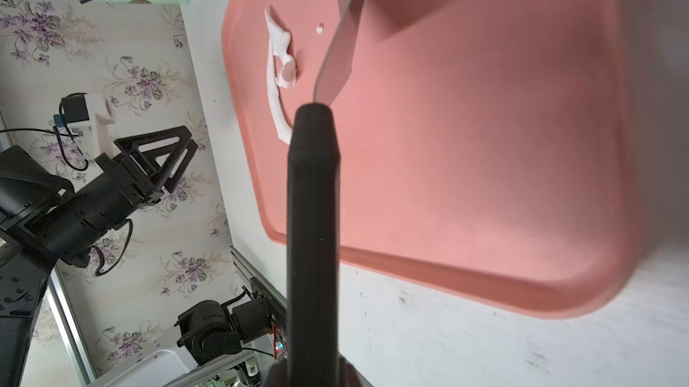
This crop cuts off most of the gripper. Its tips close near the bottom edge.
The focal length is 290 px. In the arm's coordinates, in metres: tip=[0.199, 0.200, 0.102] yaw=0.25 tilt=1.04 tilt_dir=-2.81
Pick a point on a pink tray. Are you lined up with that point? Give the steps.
Pink tray: at (482, 111)
Where the gripper would land if lowered straight down: (493, 271)
Offset right in the image: about -0.026 m
Offset up in the image: about 0.064 m
Image right, in the arm's axes = (cos(yaw), sin(yaw)) = (cos(0.25), sin(0.25)) = (0.969, 0.247)
Image up, in the arm's axes = (-sin(yaw), cos(yaw)) = (-0.247, 0.969)
Move = offset right * image right + offset up * image up = -0.026 * (0.969, 0.247) + 0.064 * (-0.247, 0.969) = (-0.041, 0.056) m
Target = tip + move = (0.199, 0.200) + (-0.041, 0.056) = (0.158, 0.256) m
Distance to move = sqrt((-0.041)^2 + 0.056^2) = 0.069 m
Lined up (within 0.02 m)? 0.069 >= 0.02, so no
